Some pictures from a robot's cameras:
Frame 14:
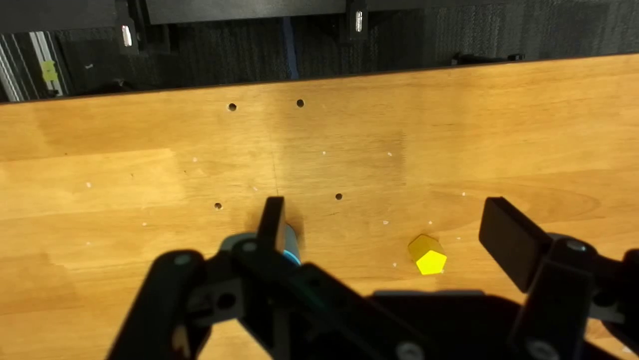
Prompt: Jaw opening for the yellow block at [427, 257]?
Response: Best guess: 1.7 inches.

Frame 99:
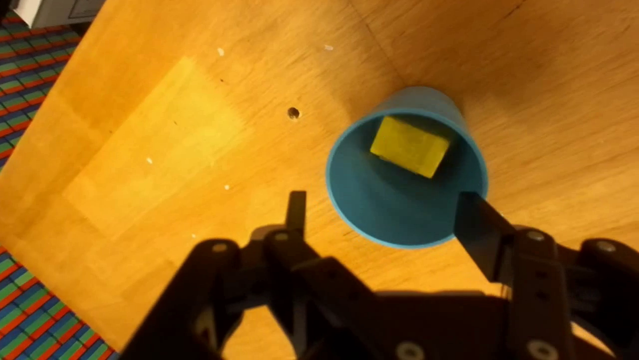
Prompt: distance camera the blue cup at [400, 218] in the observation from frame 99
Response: The camera is 7.9 inches from the blue cup at [400, 218] in the observation from frame 99.

